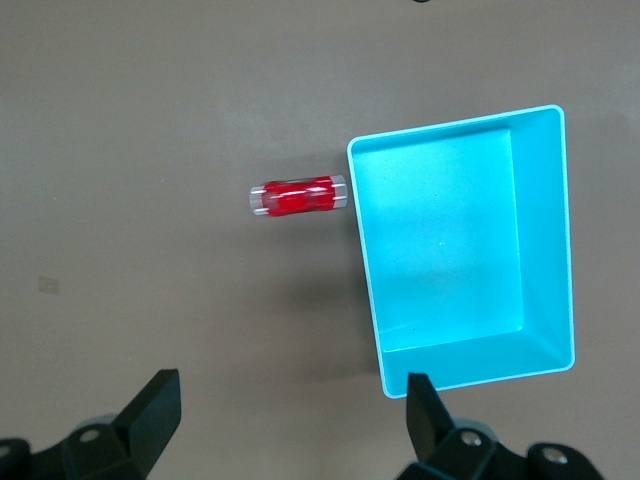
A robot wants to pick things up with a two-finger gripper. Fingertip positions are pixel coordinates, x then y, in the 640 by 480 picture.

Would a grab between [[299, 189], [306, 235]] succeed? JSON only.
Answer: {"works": false, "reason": "finger_hits_object"}

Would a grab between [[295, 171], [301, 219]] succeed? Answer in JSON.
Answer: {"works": true}

